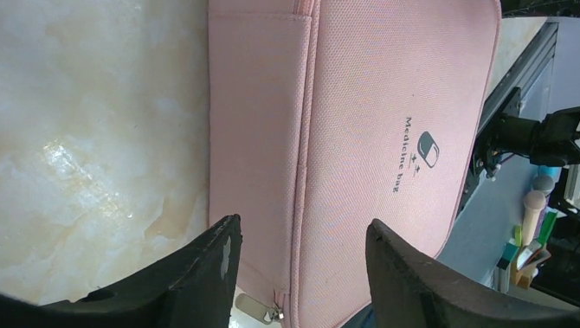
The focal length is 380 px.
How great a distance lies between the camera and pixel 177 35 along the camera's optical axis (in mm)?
229

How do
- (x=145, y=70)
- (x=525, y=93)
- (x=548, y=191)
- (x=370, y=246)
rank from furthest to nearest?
(x=548, y=191) → (x=525, y=93) → (x=145, y=70) → (x=370, y=246)

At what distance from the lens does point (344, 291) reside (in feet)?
0.824

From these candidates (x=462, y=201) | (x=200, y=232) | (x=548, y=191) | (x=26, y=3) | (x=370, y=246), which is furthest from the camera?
(x=548, y=191)

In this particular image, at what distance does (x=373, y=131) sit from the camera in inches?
8.81

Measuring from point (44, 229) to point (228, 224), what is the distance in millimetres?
135

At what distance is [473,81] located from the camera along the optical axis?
0.302 meters

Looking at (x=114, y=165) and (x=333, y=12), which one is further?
(x=114, y=165)

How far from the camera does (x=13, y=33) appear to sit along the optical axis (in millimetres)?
176

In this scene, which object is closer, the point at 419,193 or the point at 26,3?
the point at 26,3

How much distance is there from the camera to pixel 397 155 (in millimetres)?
248

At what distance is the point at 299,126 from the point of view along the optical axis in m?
0.193

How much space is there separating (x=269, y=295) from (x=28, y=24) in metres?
0.192

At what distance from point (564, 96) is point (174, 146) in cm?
95.9

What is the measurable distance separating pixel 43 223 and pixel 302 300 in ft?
0.499

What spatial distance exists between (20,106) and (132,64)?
60 mm

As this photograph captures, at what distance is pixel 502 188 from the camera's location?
0.795 metres

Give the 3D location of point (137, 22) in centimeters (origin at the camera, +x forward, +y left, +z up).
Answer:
(21.2, 8.4, 7.8)

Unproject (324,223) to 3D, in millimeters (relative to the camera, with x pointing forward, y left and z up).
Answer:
(218, -20, -35)

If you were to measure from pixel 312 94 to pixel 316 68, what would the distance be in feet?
0.042

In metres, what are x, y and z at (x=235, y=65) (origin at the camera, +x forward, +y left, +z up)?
(0.216, 0.031, 0.056)

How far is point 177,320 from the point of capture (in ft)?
0.243

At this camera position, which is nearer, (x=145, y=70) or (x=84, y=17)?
(x=84, y=17)
